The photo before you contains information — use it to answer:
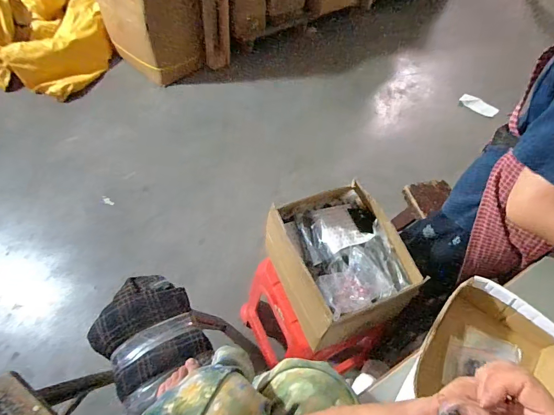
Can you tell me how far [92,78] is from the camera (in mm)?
2465

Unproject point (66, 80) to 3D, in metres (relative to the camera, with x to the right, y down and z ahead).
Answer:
(-1.426, -0.866, 2.443)

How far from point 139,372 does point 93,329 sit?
0.166 metres

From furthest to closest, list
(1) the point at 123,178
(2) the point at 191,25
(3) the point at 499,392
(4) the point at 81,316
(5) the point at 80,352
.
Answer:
(2) the point at 191,25
(1) the point at 123,178
(4) the point at 81,316
(5) the point at 80,352
(3) the point at 499,392

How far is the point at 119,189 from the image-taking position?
1859 mm

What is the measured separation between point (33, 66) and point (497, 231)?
2.774m

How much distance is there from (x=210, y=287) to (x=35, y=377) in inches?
28.53

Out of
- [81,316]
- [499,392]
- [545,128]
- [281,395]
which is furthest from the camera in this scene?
[81,316]

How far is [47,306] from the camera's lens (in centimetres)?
165.6

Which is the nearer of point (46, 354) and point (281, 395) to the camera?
point (281, 395)

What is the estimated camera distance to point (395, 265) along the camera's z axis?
0.844 metres

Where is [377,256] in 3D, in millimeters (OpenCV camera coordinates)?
(238, 117, 838)

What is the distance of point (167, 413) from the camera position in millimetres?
379

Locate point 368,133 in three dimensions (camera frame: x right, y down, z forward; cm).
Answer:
(65.3, -52.6, 252.3)

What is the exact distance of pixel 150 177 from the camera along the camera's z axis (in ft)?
6.702

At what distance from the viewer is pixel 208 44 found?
2524 millimetres

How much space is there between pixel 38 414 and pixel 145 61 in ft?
7.403

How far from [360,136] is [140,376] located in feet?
7.074

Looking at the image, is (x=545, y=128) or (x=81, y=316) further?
(x=81, y=316)

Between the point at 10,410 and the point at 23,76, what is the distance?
90.46 inches

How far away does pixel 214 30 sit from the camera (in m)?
2.505

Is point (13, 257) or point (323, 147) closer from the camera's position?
point (13, 257)

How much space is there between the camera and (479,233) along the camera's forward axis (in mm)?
752
